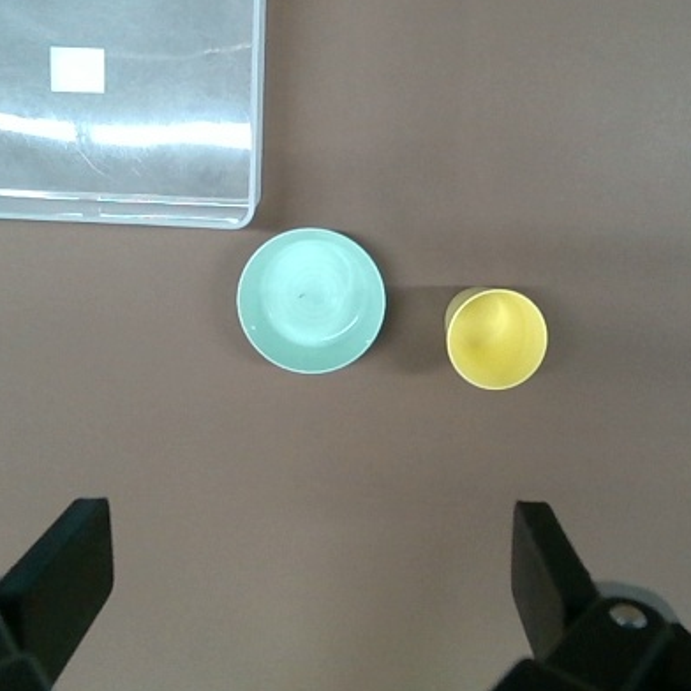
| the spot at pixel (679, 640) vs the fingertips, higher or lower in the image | lower |
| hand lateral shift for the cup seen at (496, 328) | 131 millimeters right |
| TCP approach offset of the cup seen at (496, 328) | 422 millimeters |
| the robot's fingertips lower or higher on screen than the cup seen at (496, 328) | lower |
